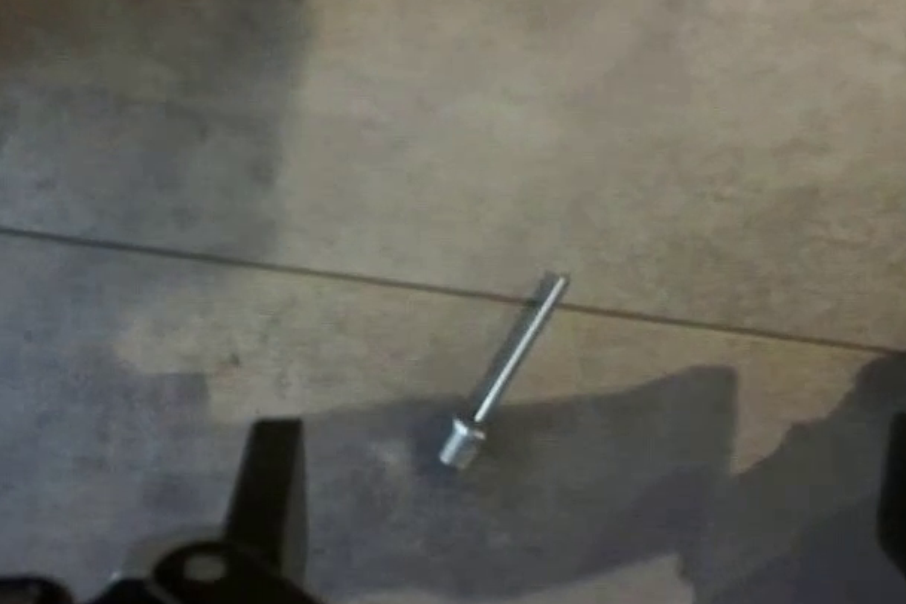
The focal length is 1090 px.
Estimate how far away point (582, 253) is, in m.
0.183
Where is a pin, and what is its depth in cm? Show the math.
Pixel: (519, 350)
Edges: (447, 468), (554, 273)
Span in the image = sqrt((554 - 447)^2 + (468 - 273)^2) = 222 px
True span: about 3.9 cm
Distance = focal length * true span / span in the image = 1090 * 3.9 / 222 = 19.1 cm
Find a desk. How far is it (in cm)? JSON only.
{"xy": [694, 168], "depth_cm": 17.8}
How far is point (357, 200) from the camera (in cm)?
17.8
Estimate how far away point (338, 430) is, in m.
0.195
